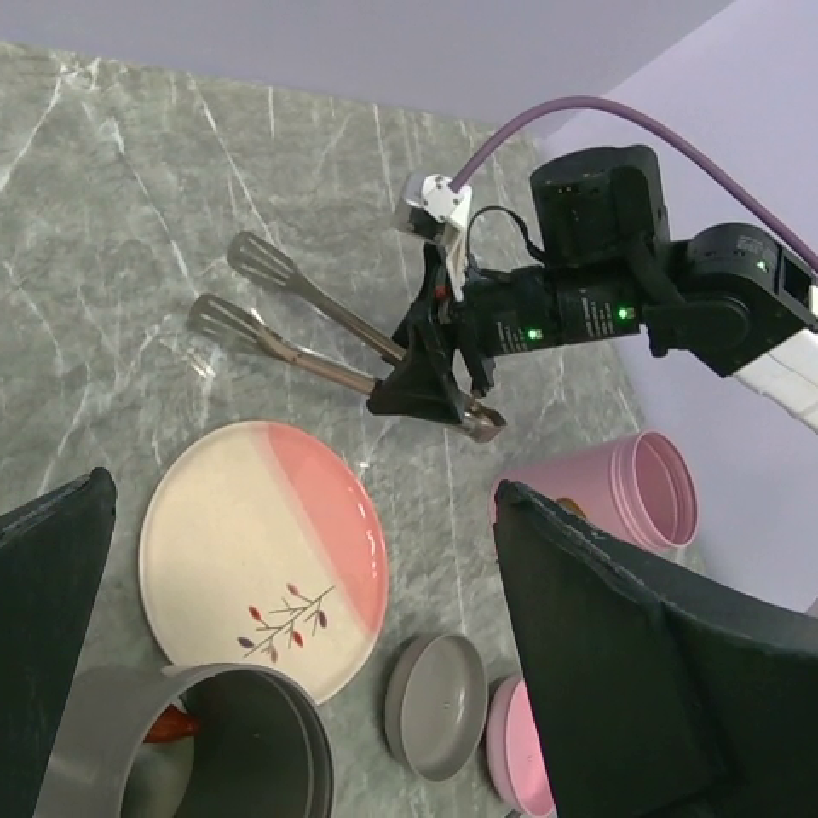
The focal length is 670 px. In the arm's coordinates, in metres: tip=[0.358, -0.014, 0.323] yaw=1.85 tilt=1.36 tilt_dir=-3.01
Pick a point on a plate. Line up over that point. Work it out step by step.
Plate: at (264, 554)
Going straight down, the gripper lands at: (9, 622)
Offset right in the picture ≈ 0.162 m
Offset up in the picture ≈ 0.062 m
Picture right, in the arm's axes = (cos(yaw), sin(yaw)) = (cos(1.85), sin(1.85)) = (-0.276, 0.961)
Picture up, in the arm's axes = (-sin(yaw), cos(yaw)) = (-0.961, -0.276)
Move = offset right · picture right + offset up · picture up = 0.162 · (-0.276, 0.961) + 0.062 · (-0.961, -0.276) = (-0.104, 0.139) m
Target = tip + move = (0.358, -0.014) + (-0.104, 0.139) = (0.254, 0.125) m
Length of the move = √((-0.104)² + 0.139²) = 0.174 m
Already lined up (within 0.02 m)? 0.174 ≥ 0.02, so no
